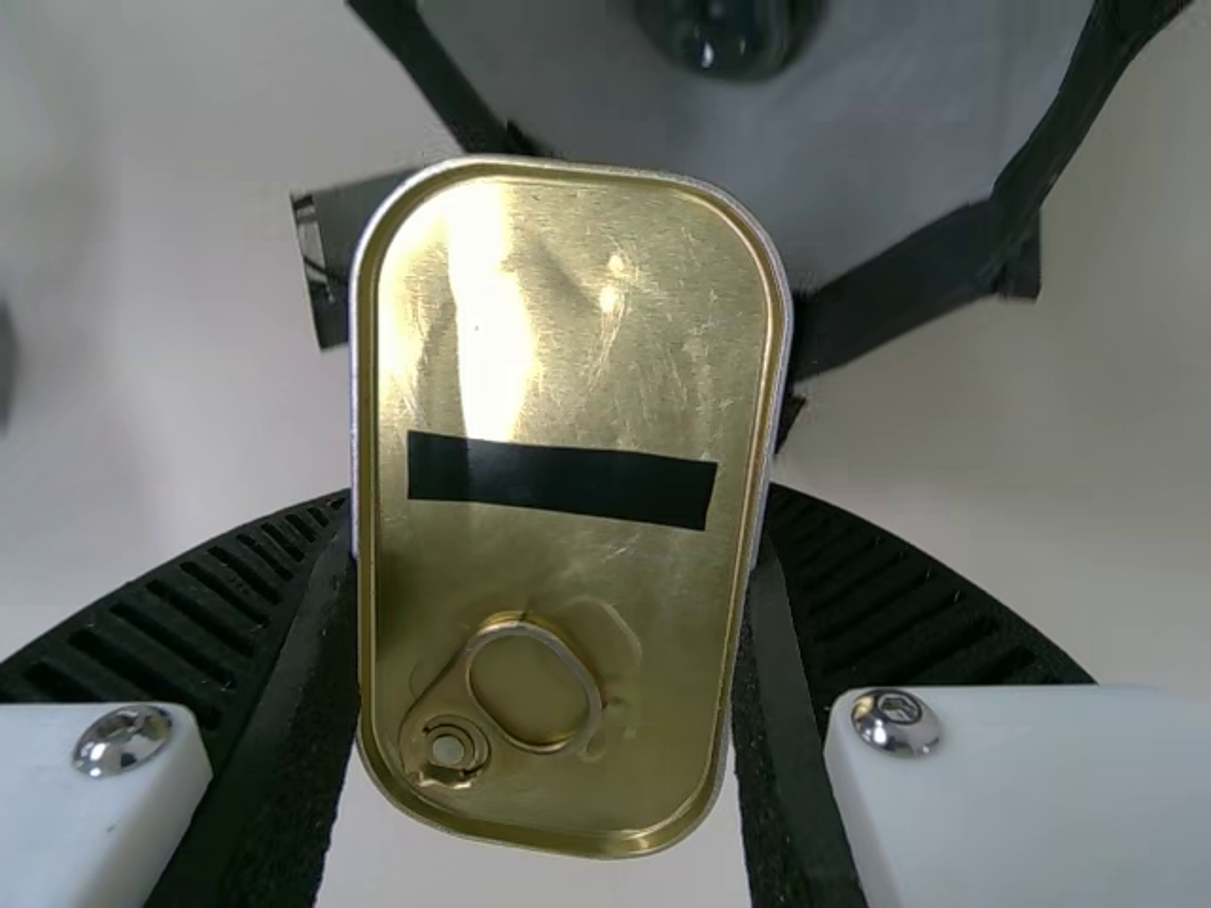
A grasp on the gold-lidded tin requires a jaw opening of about 2 inches.
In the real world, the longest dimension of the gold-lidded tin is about 4 inches.
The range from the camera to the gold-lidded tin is 4 inches.
